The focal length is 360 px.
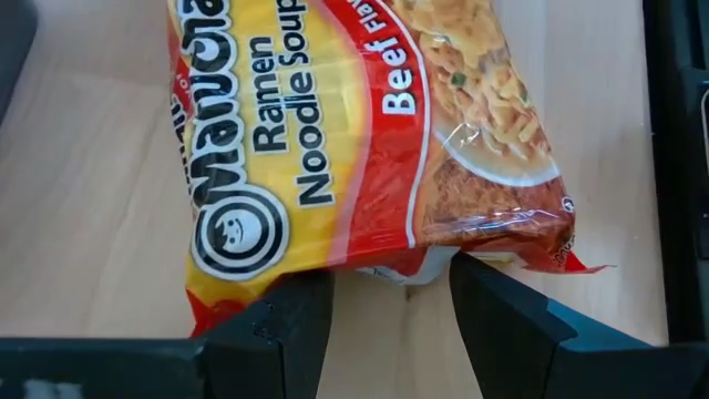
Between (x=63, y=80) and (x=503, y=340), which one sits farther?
(x=63, y=80)

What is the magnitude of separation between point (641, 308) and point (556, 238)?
2.77 inches

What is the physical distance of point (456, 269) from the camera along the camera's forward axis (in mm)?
98

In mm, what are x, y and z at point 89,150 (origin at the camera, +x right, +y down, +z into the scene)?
(-94, -19, 124)

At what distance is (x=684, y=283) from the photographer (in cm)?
13.2

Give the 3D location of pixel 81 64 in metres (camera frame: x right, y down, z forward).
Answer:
(-0.103, -0.052, 0.133)

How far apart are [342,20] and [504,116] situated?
0.05 meters

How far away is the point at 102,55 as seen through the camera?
134mm

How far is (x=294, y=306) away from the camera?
0.231 feet

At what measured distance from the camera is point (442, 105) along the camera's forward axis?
94mm

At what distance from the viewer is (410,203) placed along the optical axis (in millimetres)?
87

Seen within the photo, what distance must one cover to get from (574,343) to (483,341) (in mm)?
28

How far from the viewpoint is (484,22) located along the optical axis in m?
0.11

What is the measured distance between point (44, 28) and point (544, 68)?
20.1 cm

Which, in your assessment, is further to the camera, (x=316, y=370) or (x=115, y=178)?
(x=115, y=178)

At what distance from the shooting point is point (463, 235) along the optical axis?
0.09 m

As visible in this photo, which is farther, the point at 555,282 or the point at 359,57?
the point at 555,282

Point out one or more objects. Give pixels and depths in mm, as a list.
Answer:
- beef packet (366,145): 89 mm
